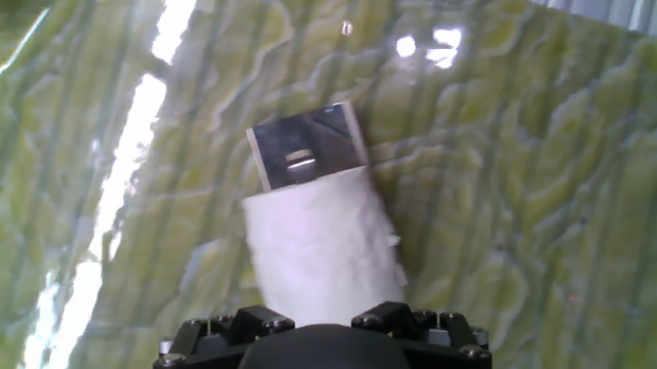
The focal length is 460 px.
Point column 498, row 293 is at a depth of 43.1 centimetres.
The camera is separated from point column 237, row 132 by 43.8 centimetres.
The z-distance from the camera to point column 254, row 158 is 43.7 centimetres.
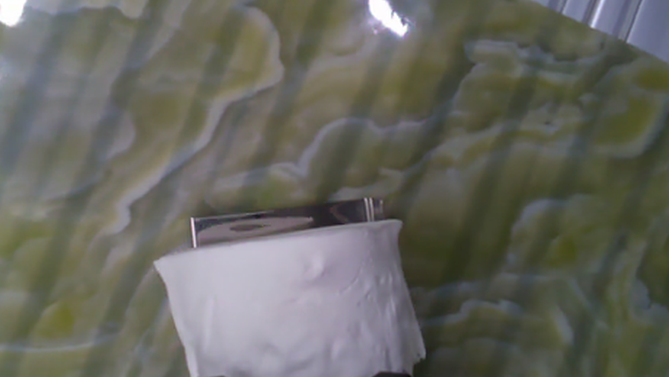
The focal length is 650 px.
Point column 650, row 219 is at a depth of 37.2 centimetres.
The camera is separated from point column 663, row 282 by 37.3 centimetres.
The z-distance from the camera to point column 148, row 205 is 33.8 centimetres.
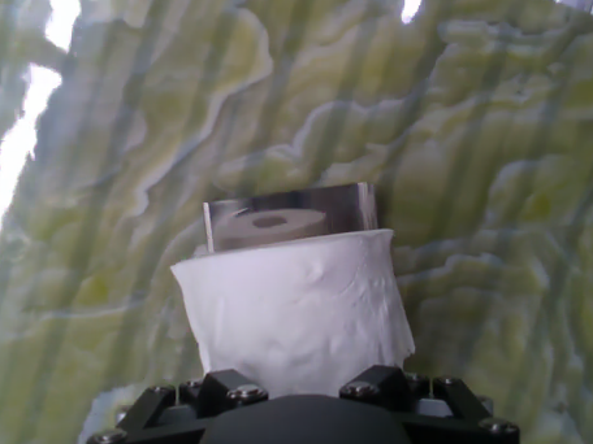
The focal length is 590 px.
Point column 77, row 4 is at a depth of 34.4 centimetres.
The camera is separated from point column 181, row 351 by 36.1 centimetres.
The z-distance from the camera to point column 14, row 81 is 34.8 centimetres.
